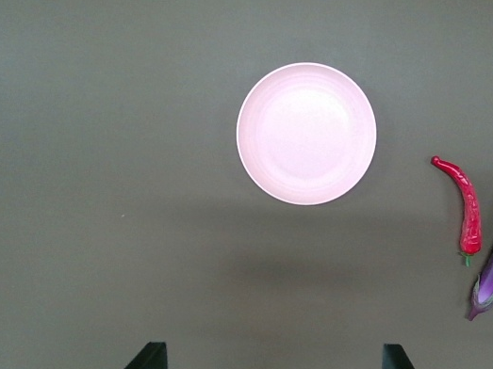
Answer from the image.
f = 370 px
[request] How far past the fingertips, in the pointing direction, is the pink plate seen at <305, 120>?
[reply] Still 0.380 m.
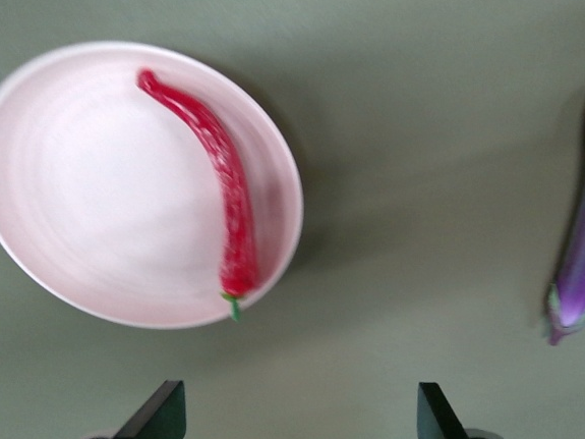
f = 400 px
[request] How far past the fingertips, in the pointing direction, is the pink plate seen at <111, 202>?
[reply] Still 0.116 m.
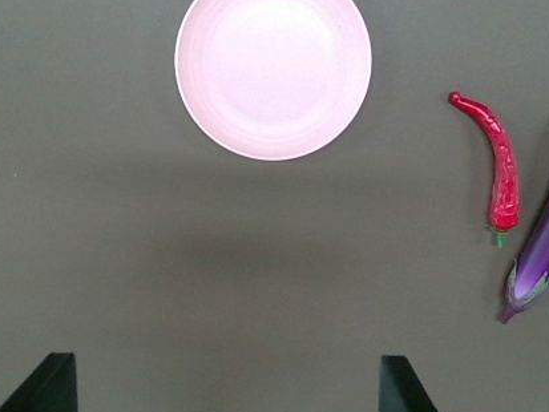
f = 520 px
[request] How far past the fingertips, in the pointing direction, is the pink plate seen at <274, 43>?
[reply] Still 0.382 m.
